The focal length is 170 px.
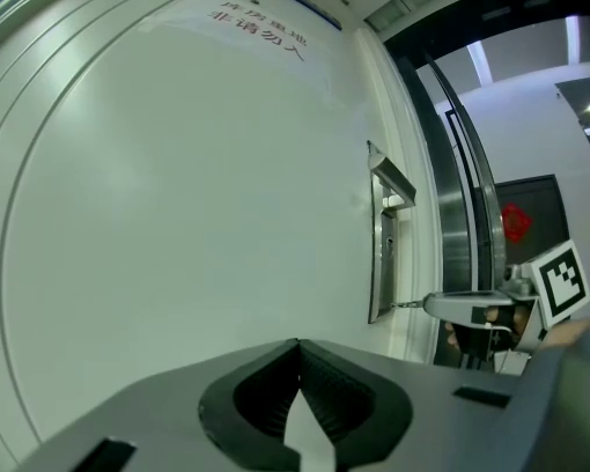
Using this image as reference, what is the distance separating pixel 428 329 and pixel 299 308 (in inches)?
12.71

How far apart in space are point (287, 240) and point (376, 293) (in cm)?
17.8

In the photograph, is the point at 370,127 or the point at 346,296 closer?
the point at 346,296

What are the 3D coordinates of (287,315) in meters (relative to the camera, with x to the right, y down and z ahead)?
(-0.008, 0.082, 0.169)

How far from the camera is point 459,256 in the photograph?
0.423 m

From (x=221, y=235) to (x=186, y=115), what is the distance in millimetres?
126

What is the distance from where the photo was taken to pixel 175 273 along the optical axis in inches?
4.73

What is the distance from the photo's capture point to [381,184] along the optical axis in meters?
0.288

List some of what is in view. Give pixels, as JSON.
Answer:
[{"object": "key", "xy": [406, 304]}]

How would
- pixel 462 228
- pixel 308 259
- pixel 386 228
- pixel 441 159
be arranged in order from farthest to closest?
pixel 441 159 > pixel 462 228 > pixel 386 228 > pixel 308 259

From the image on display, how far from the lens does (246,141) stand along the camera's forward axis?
0.171 m

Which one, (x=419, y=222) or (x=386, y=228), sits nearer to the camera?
(x=386, y=228)

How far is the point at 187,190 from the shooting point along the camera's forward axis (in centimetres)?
13.4

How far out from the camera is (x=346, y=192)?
0.818 ft

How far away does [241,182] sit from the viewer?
162 millimetres

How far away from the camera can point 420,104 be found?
1.939 feet

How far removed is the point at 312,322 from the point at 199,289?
0.126 meters

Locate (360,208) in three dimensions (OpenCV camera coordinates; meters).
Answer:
(0.102, -0.044, 0.263)
